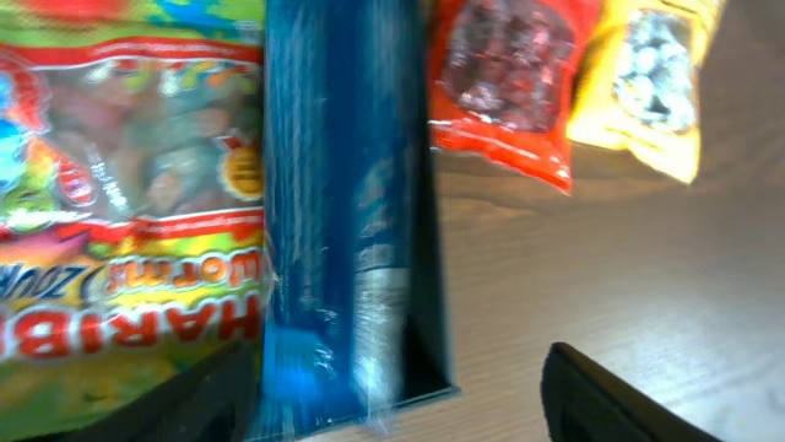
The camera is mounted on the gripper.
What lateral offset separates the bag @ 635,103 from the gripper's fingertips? It's 0.158 metres right.
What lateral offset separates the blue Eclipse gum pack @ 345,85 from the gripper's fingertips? It's 0.020 metres left.
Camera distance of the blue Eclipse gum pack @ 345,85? Maybe 0.167 metres.
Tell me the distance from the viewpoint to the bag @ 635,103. Roughly 0.259 metres.
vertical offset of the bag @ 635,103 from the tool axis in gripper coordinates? It's 0.028 metres up in the gripper's frame.
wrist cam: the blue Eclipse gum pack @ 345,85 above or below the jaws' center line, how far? 0.050 metres up in the tool frame.
